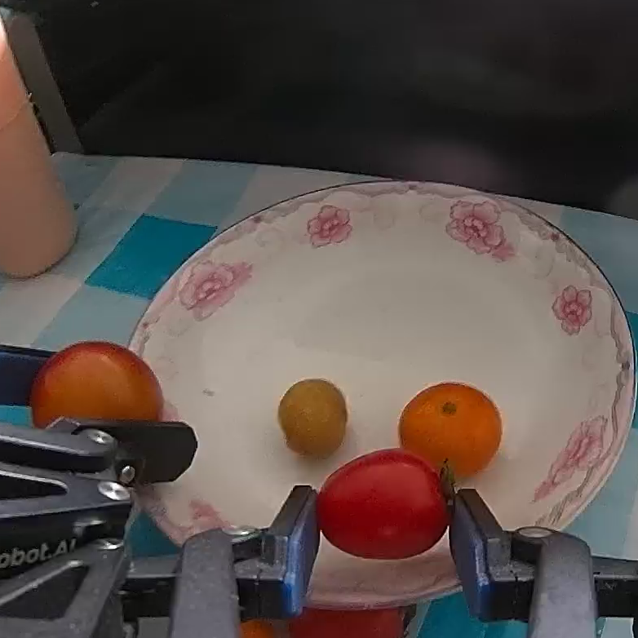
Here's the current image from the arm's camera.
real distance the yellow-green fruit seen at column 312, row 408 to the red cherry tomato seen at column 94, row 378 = 0.07 meters
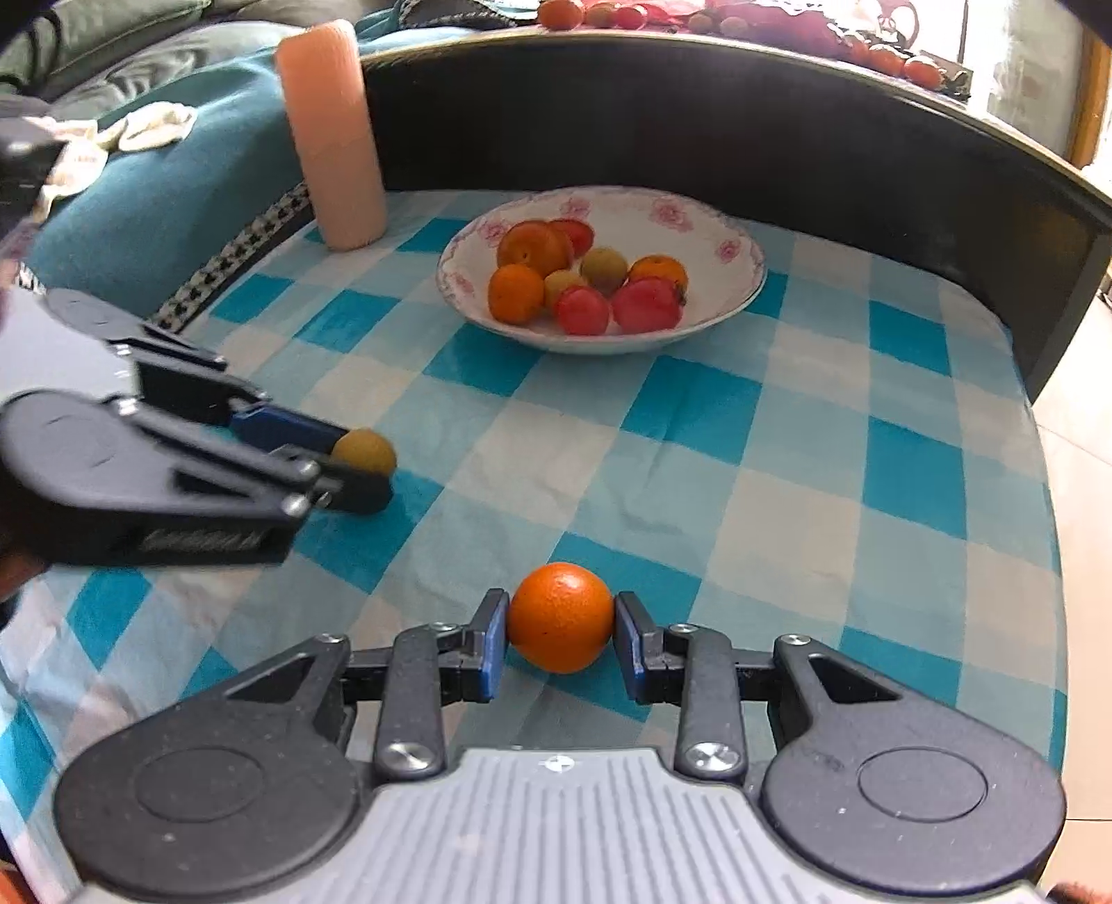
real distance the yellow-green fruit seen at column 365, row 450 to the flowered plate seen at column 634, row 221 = 0.25 meters
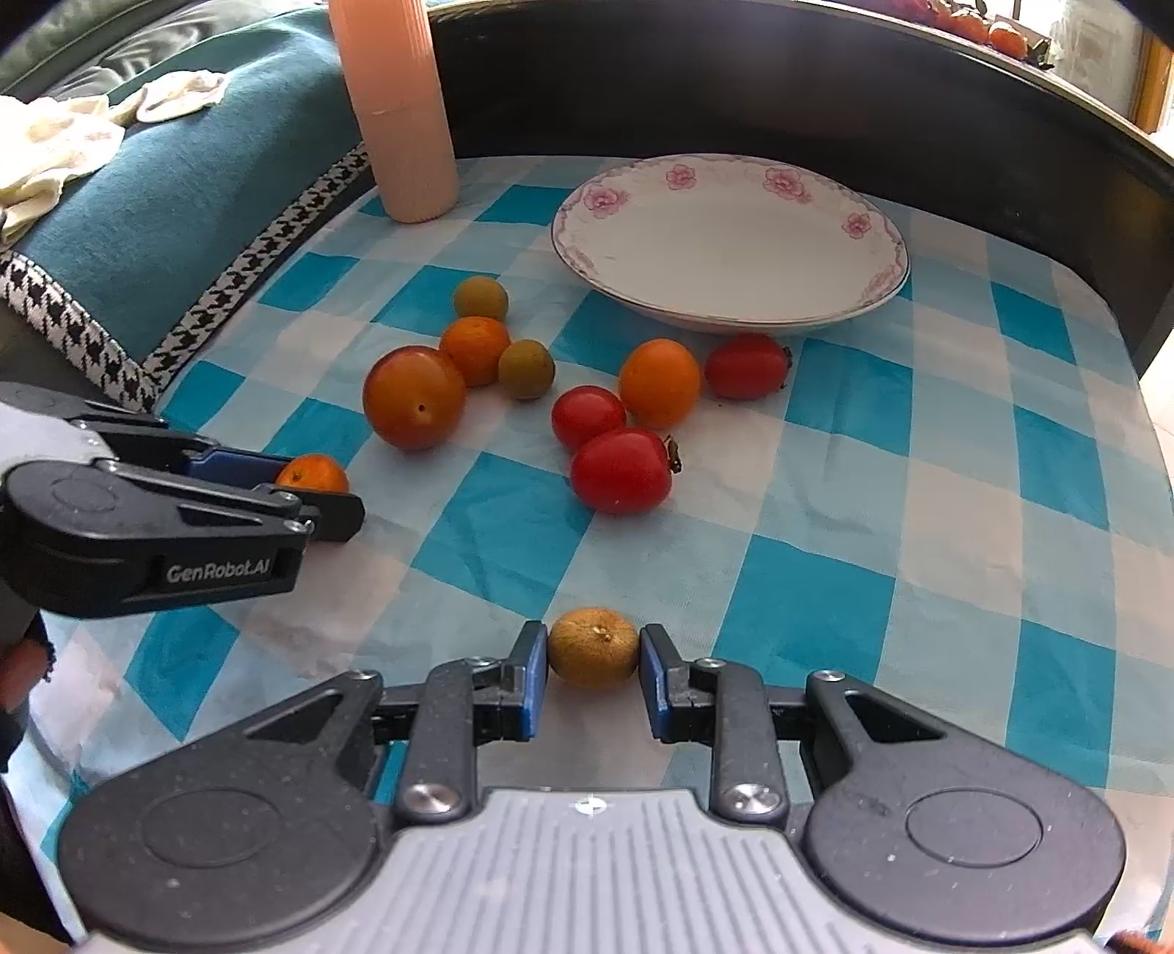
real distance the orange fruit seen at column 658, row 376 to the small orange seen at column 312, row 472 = 0.14 meters
